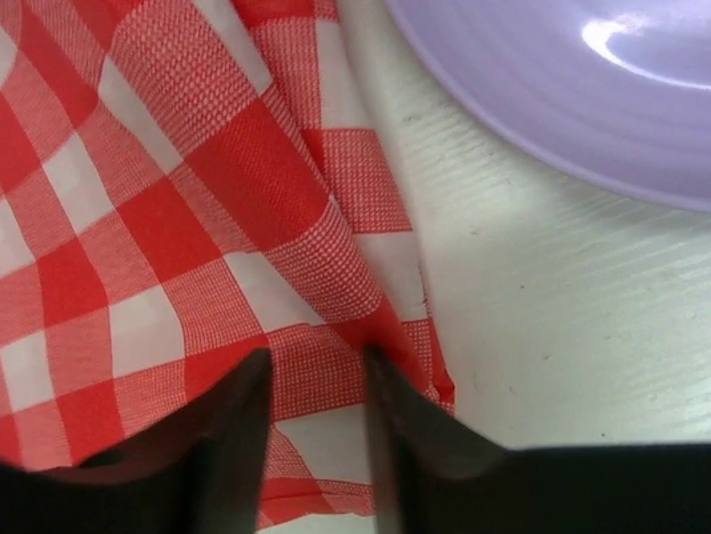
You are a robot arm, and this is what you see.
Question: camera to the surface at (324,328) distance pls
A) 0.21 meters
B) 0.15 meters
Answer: B

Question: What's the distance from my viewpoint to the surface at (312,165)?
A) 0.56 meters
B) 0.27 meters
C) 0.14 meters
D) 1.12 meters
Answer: C

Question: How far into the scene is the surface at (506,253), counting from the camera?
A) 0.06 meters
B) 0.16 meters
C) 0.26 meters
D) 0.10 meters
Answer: B

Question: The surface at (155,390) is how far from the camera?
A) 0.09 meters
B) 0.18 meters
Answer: B

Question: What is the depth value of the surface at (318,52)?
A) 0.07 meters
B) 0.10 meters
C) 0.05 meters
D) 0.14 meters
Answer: D

